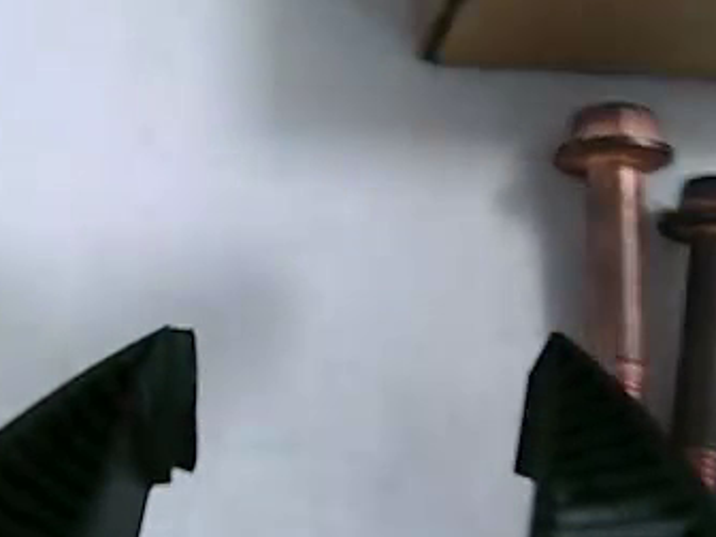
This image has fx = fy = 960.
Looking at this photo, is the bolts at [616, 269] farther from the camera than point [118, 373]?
Yep
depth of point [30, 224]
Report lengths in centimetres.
The depth is 17.8 cm.
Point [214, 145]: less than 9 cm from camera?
Nope
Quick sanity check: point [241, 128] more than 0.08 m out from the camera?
Yep
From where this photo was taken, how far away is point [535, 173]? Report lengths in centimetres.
Close to 19.8 cm.
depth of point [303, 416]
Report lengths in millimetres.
Looks like 176 mm.
